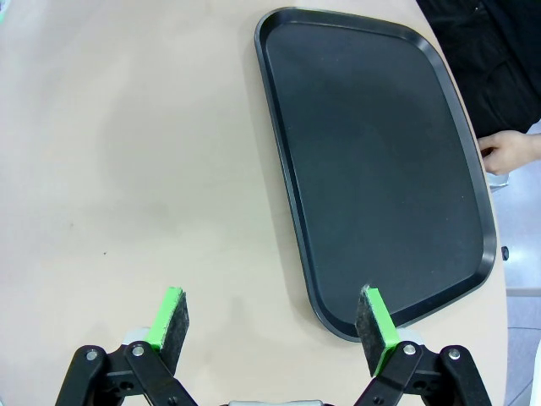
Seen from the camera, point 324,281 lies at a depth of 9.9in.
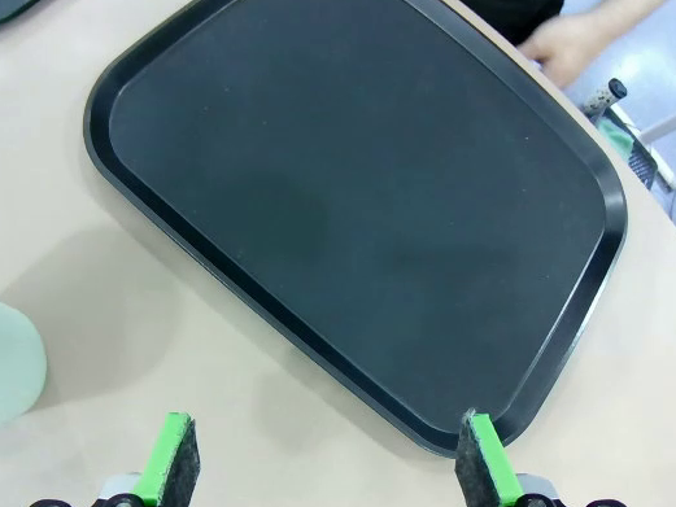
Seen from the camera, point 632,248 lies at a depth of 13.0in.
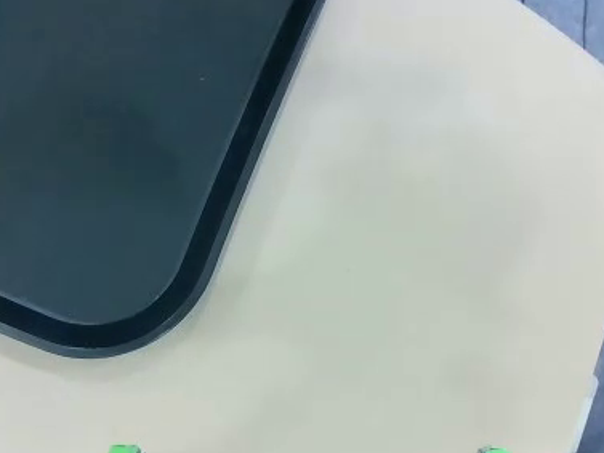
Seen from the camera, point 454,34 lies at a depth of 12.8in.
